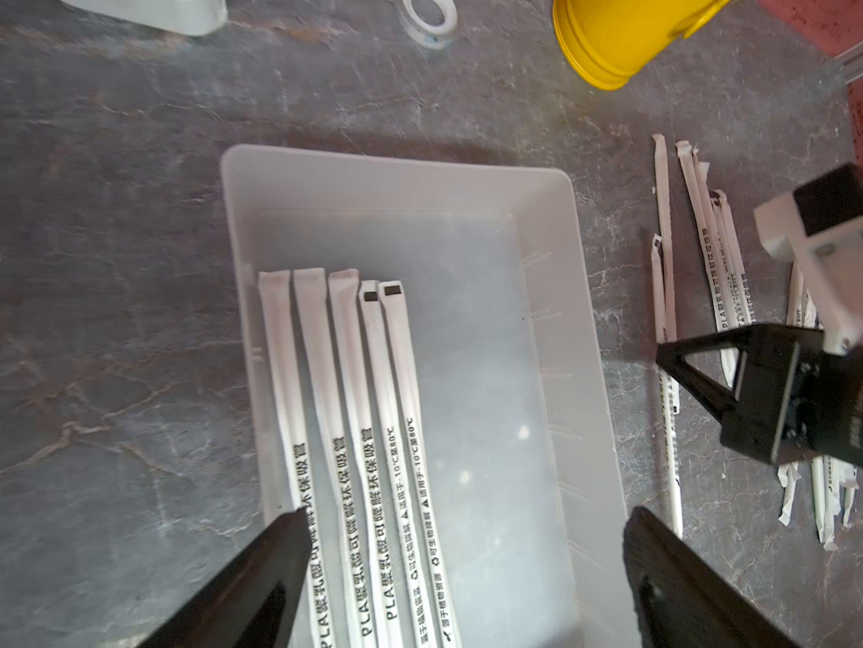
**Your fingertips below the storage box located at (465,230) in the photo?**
yes

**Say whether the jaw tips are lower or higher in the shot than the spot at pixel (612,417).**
lower

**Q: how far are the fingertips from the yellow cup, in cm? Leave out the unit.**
33.3

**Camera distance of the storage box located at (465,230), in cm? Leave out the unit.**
24.1

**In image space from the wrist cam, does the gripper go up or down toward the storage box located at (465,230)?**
up

